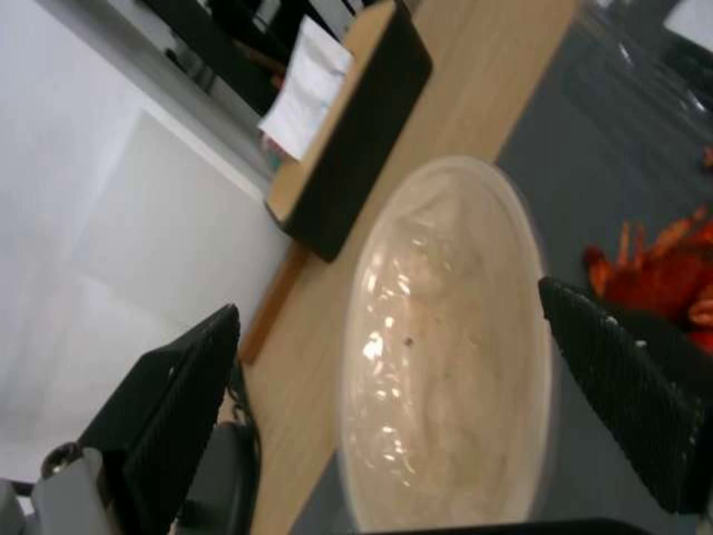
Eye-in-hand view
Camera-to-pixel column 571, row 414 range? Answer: Measured from the camera, pixel column 571, row 414 is 21.9 cm away.
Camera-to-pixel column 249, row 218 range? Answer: Measured from the camera, pixel column 249, row 218 is 50.4 cm away.
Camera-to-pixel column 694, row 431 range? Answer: Measured from the camera, pixel column 694, row 431 is 6.5 cm away.
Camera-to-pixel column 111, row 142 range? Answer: Measured from the camera, pixel column 111, row 142 is 41.0 cm away.
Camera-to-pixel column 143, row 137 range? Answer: Measured from the camera, pixel column 143, row 137 is 42.1 cm away.
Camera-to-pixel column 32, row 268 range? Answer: Measured from the camera, pixel column 32, row 268 is 41.8 cm away.
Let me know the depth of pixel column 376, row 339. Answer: Relative to the camera, pixel column 376, row 339 sits at a depth of 29.8 cm.
